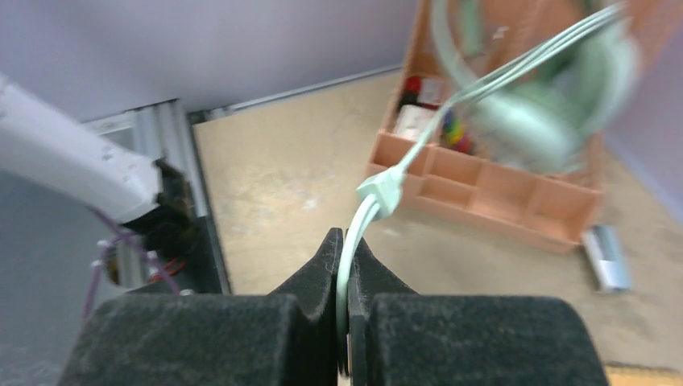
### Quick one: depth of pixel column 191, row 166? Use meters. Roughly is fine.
Estimated at 0.59 meters.

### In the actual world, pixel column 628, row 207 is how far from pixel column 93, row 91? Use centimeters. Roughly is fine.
About 93 centimeters, straight-line.

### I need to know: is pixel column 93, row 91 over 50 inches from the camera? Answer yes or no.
no

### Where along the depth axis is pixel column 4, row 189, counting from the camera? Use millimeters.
Pixel column 4, row 189 sits about 556 millimeters away.

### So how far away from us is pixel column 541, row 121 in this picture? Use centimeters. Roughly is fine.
About 30 centimeters.

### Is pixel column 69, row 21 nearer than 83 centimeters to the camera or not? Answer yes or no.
yes

